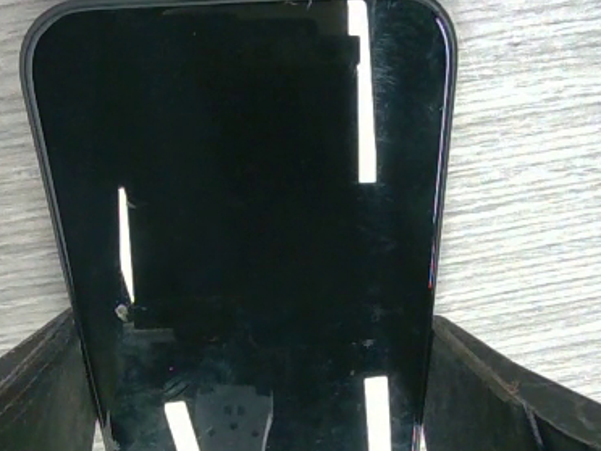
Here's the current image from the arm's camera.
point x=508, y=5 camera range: 13cm
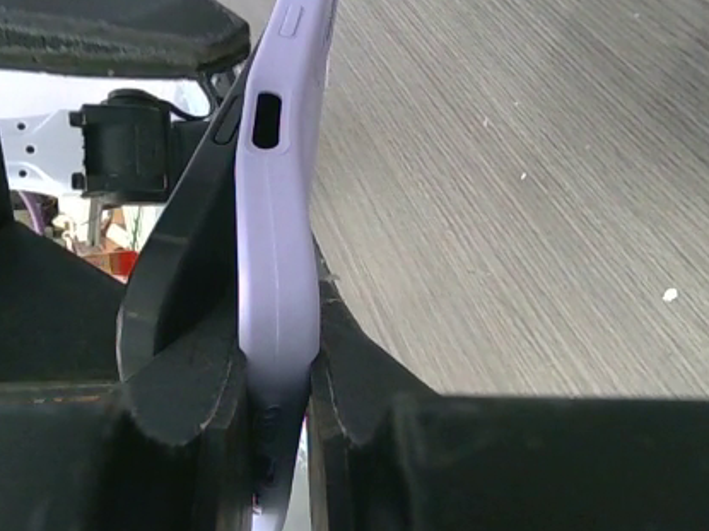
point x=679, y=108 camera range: 22cm
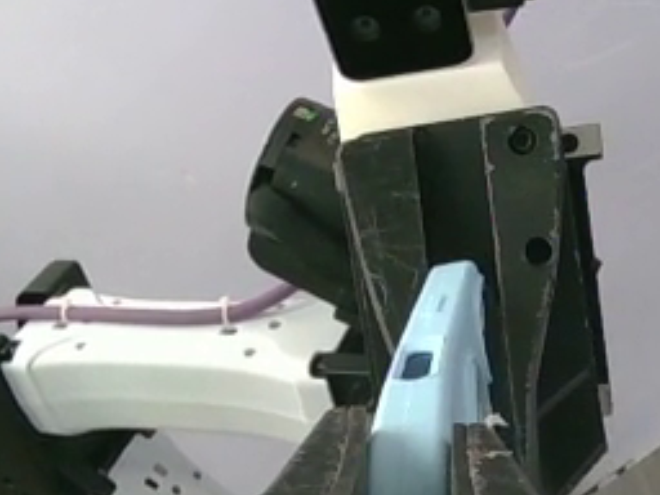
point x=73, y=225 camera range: 85cm
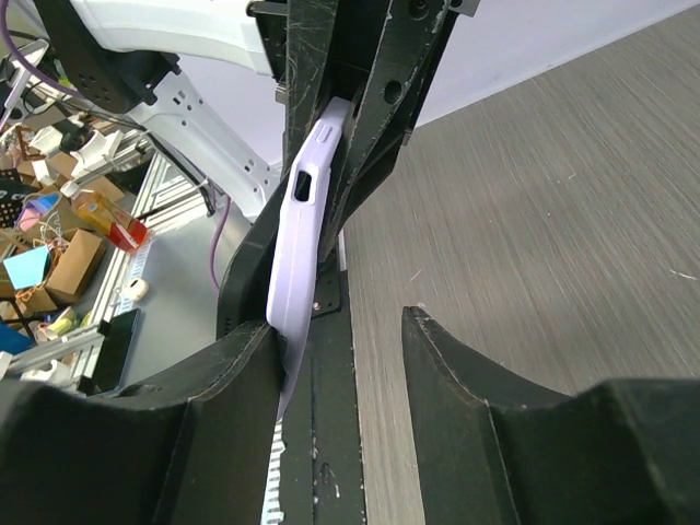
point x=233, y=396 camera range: 8cm
